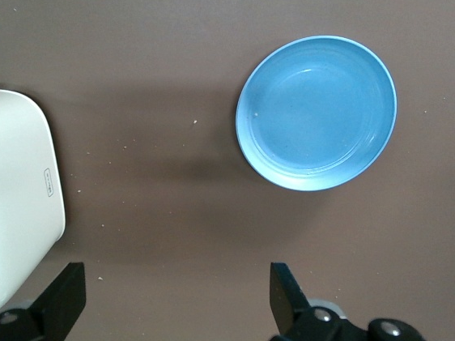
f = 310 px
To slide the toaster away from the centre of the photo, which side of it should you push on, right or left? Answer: Right.
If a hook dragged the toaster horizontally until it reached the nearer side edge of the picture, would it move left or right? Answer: Left.
